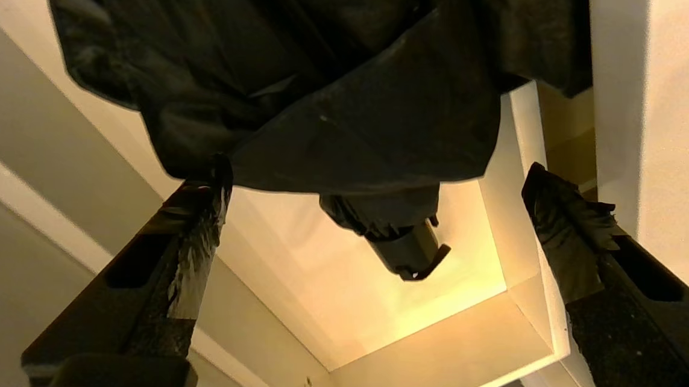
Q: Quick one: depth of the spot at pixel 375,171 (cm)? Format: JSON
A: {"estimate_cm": 14}
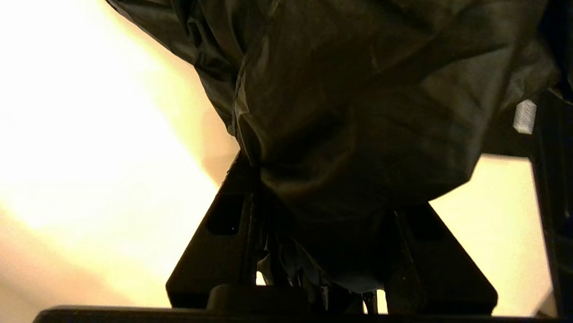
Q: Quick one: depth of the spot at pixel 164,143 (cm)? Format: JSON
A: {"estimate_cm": 25}
